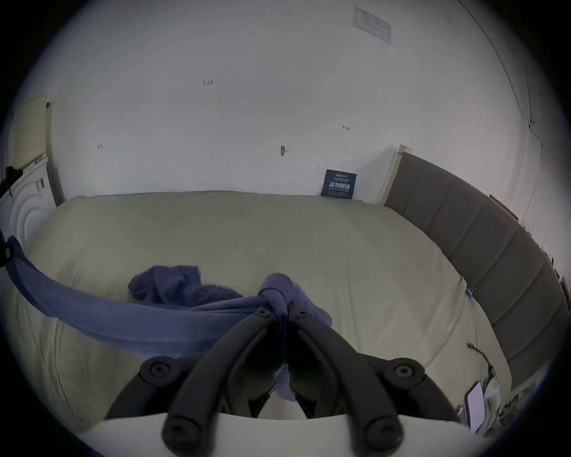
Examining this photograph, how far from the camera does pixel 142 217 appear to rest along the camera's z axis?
450mm

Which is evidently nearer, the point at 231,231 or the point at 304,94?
the point at 231,231

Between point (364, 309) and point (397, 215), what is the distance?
1.863 ft

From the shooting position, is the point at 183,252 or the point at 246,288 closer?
the point at 246,288

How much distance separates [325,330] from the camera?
0.073 m

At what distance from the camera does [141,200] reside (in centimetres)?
54.9

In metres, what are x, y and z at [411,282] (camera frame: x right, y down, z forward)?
(0.334, 0.142, 0.352)

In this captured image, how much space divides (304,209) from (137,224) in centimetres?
60.0

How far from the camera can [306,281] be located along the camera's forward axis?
13.62 inches

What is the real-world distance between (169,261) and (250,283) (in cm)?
20.0

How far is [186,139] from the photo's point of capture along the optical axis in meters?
0.574

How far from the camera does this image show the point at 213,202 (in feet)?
1.947

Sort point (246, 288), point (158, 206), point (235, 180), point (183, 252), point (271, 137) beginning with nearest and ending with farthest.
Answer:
point (246, 288)
point (183, 252)
point (158, 206)
point (271, 137)
point (235, 180)

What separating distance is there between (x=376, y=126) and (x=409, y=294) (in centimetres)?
75.2

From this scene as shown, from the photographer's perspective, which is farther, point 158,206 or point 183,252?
point 158,206

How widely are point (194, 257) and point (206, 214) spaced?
0.198 metres

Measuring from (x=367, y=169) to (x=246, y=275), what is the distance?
78.7 centimetres

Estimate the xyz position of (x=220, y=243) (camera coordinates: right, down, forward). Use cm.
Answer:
(-16.5, 3.7, 41.0)

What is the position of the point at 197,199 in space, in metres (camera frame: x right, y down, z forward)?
(-0.343, -0.117, 0.600)

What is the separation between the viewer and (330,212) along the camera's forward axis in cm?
64.1

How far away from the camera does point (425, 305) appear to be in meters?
0.291

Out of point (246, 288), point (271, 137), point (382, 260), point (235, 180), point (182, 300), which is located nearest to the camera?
point (182, 300)

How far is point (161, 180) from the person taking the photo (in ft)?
2.111
